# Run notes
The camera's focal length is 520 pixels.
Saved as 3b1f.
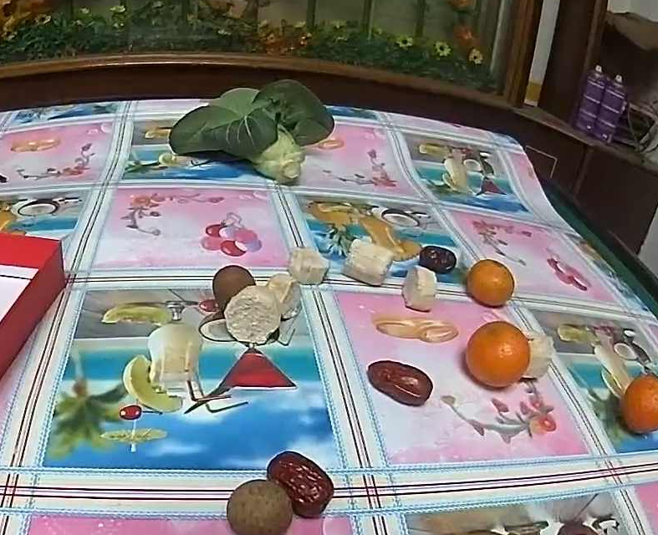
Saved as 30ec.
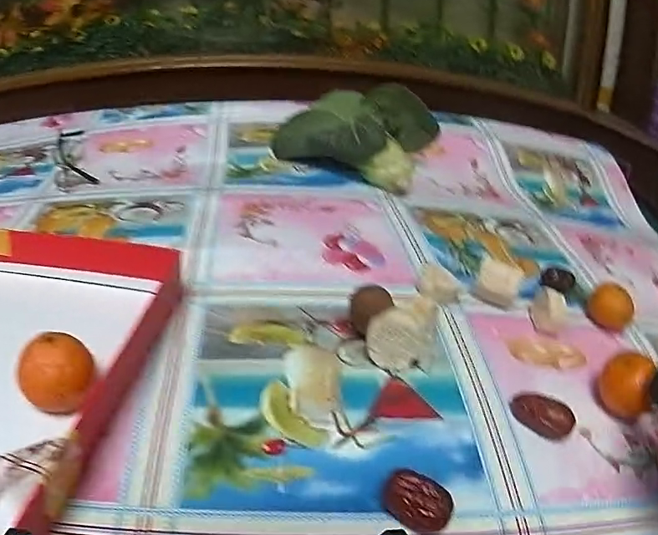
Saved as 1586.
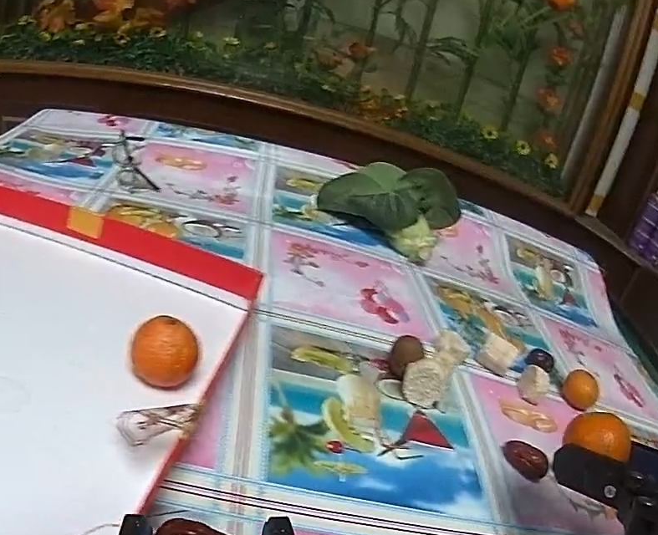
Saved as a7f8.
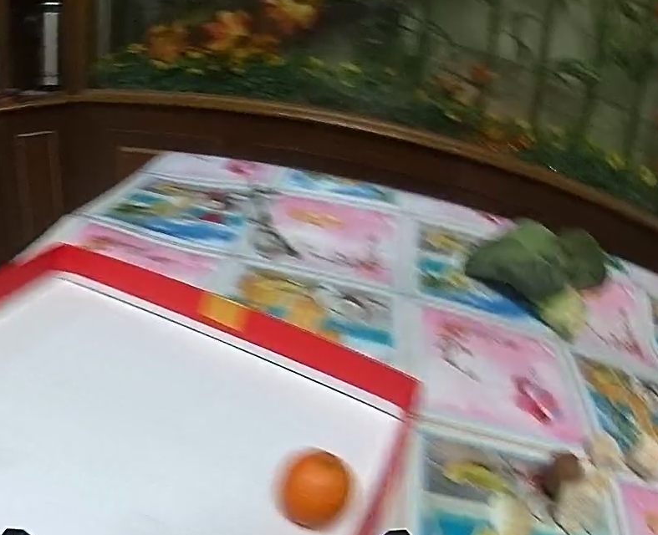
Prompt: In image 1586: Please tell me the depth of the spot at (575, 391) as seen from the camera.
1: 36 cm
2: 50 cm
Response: 1

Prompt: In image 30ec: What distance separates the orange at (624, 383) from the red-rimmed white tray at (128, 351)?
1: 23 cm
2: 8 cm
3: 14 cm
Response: 1

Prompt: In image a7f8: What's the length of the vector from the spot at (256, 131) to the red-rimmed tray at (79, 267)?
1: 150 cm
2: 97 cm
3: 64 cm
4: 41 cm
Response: 2

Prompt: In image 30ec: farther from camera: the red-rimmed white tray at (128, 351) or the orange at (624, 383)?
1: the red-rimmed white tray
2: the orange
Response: 2

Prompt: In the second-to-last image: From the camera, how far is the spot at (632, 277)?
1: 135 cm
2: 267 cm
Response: 1

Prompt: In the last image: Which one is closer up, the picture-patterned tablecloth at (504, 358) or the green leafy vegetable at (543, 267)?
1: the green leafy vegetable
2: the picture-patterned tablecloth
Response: 2

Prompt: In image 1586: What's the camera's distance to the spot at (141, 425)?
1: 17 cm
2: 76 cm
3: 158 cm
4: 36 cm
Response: 1

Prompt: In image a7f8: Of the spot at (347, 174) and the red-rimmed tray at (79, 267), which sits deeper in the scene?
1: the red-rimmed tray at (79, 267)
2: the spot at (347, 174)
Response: 2

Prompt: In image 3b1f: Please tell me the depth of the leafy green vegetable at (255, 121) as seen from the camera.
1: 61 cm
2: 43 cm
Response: 2

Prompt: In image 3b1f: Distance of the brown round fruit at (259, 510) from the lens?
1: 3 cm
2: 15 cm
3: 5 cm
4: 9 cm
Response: 2

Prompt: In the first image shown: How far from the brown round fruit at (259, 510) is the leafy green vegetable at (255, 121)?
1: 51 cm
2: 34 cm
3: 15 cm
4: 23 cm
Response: 2

